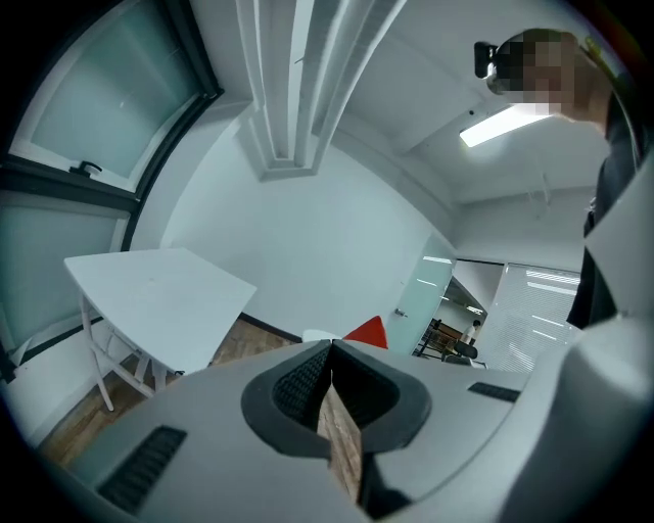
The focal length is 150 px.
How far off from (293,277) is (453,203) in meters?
3.150

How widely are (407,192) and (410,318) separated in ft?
6.432

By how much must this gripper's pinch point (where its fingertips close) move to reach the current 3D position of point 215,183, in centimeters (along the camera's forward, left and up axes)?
(77.6, 81.4, 61.9)

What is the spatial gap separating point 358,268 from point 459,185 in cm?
248.7

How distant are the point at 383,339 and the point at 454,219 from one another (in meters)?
3.380

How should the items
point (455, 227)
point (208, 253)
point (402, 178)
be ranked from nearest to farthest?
1. point (208, 253)
2. point (402, 178)
3. point (455, 227)

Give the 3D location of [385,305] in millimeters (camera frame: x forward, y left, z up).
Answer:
(2057, -811, -616)

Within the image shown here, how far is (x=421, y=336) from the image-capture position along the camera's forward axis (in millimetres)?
2256

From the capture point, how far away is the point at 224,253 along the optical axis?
5.145ft

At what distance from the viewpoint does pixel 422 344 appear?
8.613ft

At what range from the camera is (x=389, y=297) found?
6.763 feet

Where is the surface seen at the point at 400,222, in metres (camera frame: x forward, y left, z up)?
(2.008, -1.005, 0.564)

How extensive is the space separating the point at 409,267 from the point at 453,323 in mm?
2572

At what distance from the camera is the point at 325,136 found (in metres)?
1.040

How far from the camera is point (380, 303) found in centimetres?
203.6

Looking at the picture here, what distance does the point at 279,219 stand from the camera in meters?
1.679

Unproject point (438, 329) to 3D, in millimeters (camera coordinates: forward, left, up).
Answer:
(2665, -2307, -1402)

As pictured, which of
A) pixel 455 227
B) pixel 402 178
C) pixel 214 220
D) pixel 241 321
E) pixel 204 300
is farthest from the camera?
pixel 455 227

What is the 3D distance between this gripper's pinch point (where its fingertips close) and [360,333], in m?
0.096

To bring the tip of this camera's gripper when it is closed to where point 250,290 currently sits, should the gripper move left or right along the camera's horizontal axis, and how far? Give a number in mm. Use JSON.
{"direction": "left", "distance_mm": 481}

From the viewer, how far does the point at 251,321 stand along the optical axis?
1.699 m

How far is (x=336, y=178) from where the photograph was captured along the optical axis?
1.780m

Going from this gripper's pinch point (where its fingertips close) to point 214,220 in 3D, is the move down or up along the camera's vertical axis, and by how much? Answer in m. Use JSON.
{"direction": "up", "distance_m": 0.413}

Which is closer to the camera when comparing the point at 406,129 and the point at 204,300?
the point at 204,300

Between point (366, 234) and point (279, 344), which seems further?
point (366, 234)

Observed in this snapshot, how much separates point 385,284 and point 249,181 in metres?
2.060

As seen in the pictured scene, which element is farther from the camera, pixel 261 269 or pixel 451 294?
pixel 451 294
